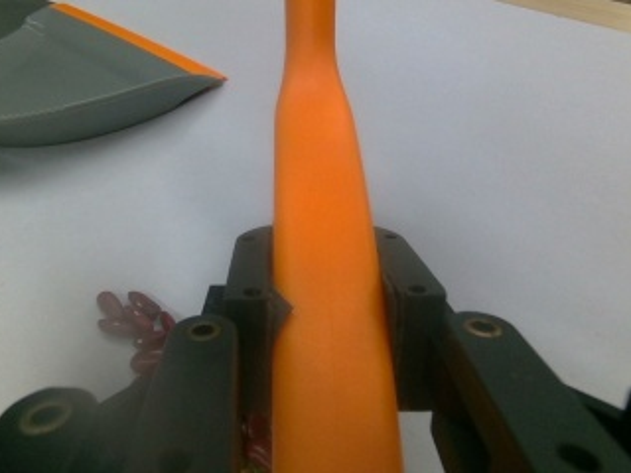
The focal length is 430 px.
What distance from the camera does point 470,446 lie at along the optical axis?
0.064 metres

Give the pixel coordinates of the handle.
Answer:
(320, 198)

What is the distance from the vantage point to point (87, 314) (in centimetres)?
15.7

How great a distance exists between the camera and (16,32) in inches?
11.32

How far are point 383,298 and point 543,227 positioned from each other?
0.135 metres

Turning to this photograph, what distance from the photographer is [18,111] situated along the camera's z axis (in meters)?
0.232

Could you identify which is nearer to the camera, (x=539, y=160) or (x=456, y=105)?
(x=539, y=160)

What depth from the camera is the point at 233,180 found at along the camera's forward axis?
0.204 metres

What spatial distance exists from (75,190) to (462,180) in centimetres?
18.5

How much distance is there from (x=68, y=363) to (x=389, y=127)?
18.5 centimetres

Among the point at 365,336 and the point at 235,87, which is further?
the point at 235,87

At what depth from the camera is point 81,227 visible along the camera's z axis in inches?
7.21

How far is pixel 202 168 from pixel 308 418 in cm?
16.1

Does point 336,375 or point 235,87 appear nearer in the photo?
point 336,375

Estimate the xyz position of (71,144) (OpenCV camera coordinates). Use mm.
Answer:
(-131, -49, 217)

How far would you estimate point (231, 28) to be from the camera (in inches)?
11.70

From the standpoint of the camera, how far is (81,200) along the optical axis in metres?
0.193

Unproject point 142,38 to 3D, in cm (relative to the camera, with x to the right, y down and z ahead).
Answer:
(-11.8, -13.5, 28.1)
